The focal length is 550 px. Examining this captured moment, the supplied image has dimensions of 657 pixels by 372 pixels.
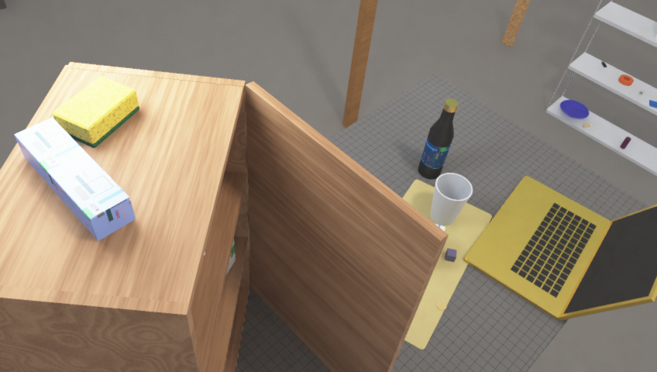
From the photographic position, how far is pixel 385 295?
2.525ft

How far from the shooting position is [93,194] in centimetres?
57.0

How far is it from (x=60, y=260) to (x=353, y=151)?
990 mm

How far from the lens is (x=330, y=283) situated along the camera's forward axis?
878 mm

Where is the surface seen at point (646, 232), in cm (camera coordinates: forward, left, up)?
(120.0, -69.0, -10.2)

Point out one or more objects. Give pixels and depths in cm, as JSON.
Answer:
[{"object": "laptop", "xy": [568, 253], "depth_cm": 129.0}, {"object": "bottle", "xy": [438, 142], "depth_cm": 133.6}, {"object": "box", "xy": [76, 178], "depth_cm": 58.2}, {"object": "cup", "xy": [452, 190], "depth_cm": 132.4}]

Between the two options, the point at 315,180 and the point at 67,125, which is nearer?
the point at 67,125

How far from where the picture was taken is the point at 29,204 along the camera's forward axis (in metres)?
0.600

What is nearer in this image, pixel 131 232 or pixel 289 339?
pixel 131 232

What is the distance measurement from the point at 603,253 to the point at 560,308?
181mm

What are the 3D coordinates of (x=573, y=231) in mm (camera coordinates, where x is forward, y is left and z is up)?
(1339, -594, -110)

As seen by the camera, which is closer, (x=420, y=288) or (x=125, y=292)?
(x=125, y=292)

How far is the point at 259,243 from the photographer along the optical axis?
3.326 ft

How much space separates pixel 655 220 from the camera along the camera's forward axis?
121.5cm

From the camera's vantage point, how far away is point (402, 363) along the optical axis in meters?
1.090

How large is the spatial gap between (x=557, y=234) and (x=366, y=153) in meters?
0.512

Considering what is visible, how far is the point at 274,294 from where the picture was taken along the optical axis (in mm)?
1084

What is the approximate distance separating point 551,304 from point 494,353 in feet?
0.596
